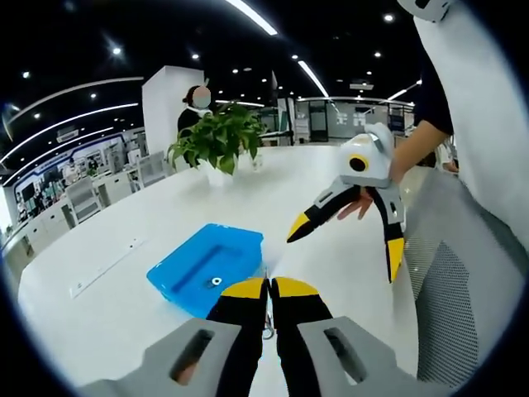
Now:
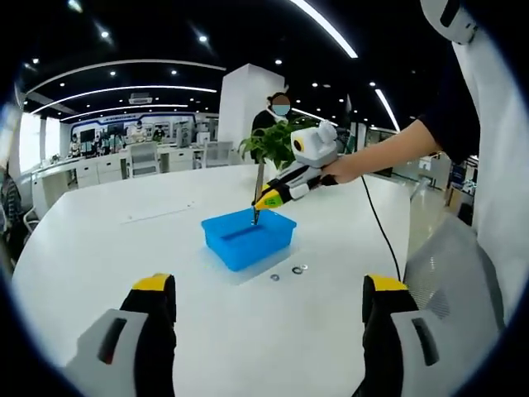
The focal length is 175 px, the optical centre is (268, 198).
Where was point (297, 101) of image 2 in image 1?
[220, 92]
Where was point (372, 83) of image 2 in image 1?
[294, 56]
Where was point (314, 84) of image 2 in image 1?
[234, 71]
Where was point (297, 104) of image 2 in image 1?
[220, 95]
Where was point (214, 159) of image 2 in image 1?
[150, 174]
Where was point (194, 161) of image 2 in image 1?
[131, 183]
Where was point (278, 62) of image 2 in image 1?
[195, 56]
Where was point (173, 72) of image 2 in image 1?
[93, 95]
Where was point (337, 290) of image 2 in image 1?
[345, 300]
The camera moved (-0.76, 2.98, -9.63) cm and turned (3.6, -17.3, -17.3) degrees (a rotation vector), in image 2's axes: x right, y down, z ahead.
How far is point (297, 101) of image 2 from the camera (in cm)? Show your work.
Match in image 1: (220, 92)
Lens distortion: too large to triangulate
Depth by eye ≈ 482.4 cm
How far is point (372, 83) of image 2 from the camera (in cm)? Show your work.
Match in image 1: (294, 56)
Lens distortion: too large to triangulate
Depth by eye ≈ 280.5 cm
